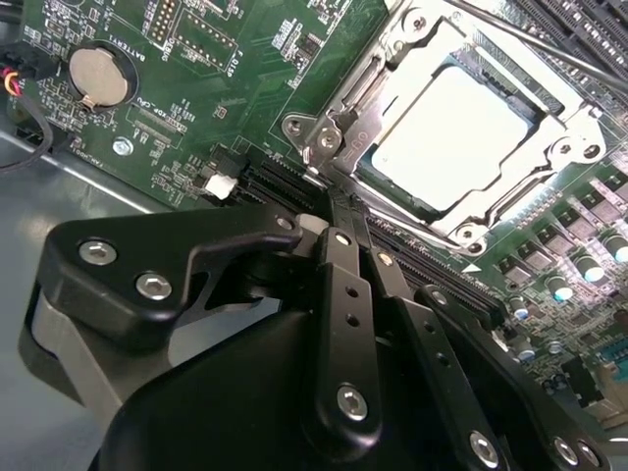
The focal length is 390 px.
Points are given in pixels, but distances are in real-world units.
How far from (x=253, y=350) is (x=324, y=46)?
0.333ft

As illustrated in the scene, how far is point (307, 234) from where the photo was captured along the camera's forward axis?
0.12m

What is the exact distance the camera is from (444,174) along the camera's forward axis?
14.3 cm

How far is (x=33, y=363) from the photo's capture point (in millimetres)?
77

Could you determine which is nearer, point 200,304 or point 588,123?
point 200,304

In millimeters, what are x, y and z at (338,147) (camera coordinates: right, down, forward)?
(9, -31, 142)

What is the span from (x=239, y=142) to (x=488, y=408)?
0.390ft

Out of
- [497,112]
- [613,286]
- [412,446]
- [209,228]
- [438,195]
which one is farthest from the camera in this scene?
[613,286]

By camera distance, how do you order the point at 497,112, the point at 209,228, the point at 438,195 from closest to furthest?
1. the point at 209,228
2. the point at 497,112
3. the point at 438,195

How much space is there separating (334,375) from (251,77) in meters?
0.11

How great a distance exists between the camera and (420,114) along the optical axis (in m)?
0.13

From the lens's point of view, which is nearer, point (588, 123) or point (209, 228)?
point (209, 228)

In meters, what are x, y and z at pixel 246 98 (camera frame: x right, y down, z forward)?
(-0.024, -0.049, 0.140)

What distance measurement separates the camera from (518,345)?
199 millimetres

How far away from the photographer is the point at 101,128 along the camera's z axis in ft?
0.49

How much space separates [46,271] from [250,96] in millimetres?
95

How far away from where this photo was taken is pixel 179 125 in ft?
0.48

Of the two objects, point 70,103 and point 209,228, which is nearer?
point 209,228

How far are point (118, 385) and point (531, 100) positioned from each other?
139 mm

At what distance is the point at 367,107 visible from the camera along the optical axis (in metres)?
0.13

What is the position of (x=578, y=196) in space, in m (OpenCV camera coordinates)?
(0.105, -0.015, 0.152)

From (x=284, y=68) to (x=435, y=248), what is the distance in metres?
0.10

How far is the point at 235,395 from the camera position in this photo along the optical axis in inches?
2.47
